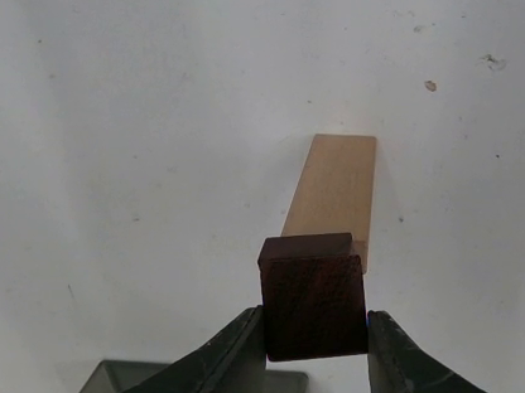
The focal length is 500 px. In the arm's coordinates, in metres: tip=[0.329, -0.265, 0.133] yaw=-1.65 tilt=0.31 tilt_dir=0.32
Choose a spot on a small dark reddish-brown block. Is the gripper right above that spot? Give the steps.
Small dark reddish-brown block: at (312, 284)
Going straight down, the gripper lands at: (314, 320)
Gap right in the image ≈ -0.001 m
Gap up in the image ≈ 0.012 m
Image right, in the arm's axes = (cos(yaw), sin(yaw)) = (cos(-1.65), sin(-1.65)) = (-0.079, -0.997)
Image up, in the arm's axes = (-sin(yaw), cos(yaw)) = (0.997, -0.079)
Move = gap right · image right + gap up · image up = -0.001 · (-0.079, -0.997) + 0.012 · (0.997, -0.079) = (0.012, 0.000) m
New position = tip + move = (0.329, -0.265) + (0.012, 0.000) = (0.341, -0.265) m
Length of the move = √(0.012² + 0.000²) = 0.012 m
Lined up (within 0.02 m)? 0.012 < 0.02, so yes
